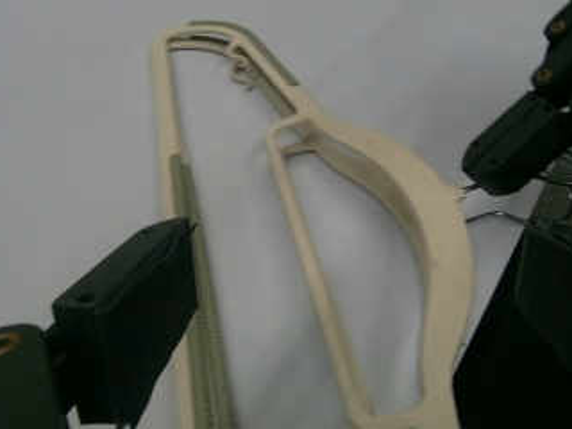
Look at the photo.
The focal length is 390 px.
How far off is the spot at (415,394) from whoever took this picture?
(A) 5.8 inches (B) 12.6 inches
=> A
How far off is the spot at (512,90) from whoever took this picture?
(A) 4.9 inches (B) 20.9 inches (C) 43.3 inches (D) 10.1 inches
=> D
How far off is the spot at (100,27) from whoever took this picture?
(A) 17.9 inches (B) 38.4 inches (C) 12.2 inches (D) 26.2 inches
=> C
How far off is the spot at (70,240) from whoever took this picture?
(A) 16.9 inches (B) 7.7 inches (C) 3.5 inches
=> B
